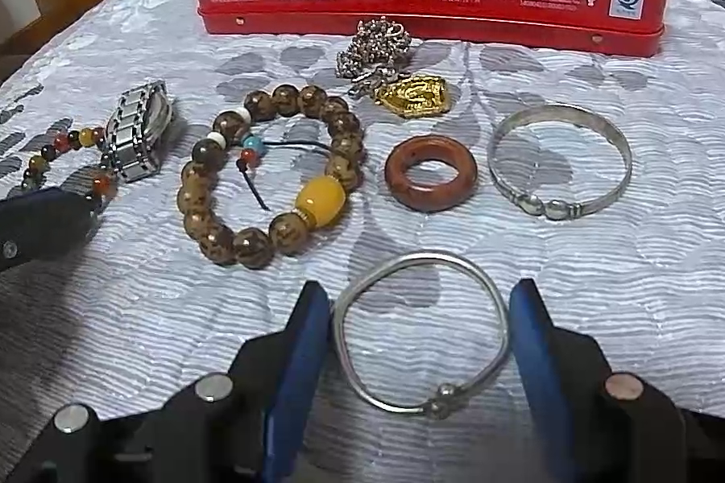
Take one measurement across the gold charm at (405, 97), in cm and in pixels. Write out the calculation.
Real size ≈ 2.8 cm
Edge pixels: (376, 100), (448, 93)
Size in the image = sqrt((448 - 376)^2 + (100 - 93)^2) = 72 px
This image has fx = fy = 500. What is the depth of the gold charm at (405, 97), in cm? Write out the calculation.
Depth = focal length * real size / size in the image = 500 * 2.8 / 72 = 19.4 cm
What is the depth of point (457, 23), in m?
0.219
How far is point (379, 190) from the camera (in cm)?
15.7
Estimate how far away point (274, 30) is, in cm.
24.1
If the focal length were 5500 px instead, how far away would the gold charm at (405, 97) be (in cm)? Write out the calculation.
Depth = focal length * real size / size in the image = 5500 * 2.8 / 72 = 213.9 cm
